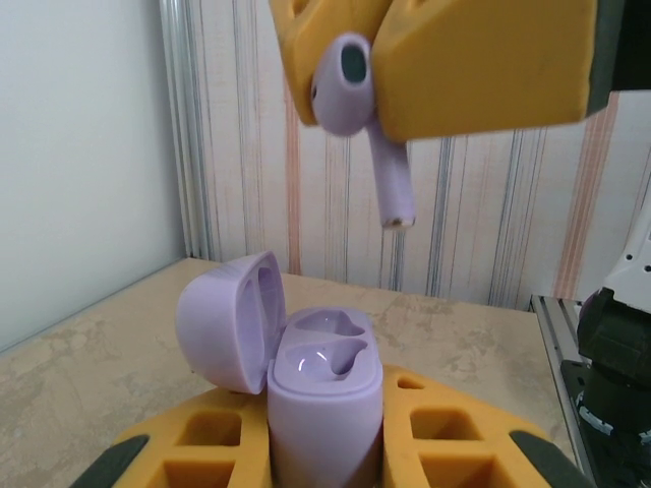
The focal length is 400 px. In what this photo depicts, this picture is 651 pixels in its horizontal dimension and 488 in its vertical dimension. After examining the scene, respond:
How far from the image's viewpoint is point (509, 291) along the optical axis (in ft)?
2.44

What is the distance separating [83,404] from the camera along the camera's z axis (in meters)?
0.46

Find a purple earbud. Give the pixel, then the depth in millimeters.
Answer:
(344, 94), 60 millimeters

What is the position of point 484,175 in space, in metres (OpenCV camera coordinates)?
(0.286, -0.121, 0.700)

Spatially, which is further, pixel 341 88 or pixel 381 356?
pixel 381 356

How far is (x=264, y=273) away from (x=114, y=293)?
2.831 feet

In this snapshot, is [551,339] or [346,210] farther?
[346,210]

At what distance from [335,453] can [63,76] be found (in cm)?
81.2

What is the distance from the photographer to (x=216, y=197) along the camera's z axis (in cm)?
90.9

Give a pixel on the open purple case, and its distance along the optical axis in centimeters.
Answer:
(326, 407), 6.2 centimeters

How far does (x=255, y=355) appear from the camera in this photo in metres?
0.07

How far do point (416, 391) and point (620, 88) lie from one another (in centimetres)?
9.8

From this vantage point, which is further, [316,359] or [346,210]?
[346,210]

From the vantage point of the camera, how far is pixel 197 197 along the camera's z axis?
3.008 feet

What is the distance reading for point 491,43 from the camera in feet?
0.19

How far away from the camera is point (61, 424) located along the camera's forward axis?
1.410ft

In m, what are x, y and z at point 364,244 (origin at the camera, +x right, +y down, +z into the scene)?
(0.087, 0.001, 0.818)

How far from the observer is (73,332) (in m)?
0.60
